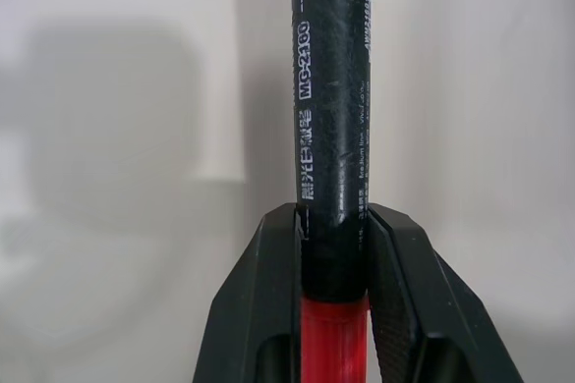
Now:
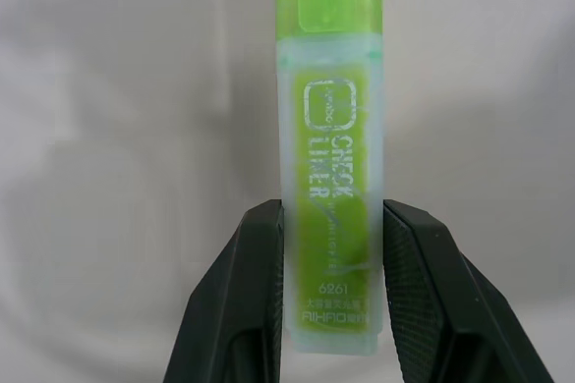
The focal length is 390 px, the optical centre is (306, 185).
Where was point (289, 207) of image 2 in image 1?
moved
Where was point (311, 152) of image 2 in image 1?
moved
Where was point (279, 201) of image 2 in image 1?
on the gripper
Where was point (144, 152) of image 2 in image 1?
out of view
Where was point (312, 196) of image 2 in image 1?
moved
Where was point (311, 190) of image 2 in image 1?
moved
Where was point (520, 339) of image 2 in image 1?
on the gripper
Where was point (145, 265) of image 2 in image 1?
out of view
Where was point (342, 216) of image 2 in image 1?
moved
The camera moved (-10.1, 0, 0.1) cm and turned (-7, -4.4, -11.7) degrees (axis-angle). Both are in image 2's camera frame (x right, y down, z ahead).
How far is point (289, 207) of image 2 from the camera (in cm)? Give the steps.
Match in image 1: it moved, so can't triangulate
Estimated depth ~ 9.2 cm
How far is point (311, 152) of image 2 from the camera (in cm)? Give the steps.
Match in image 1: it moved, so can't triangulate
Estimated depth ~ 8.9 cm
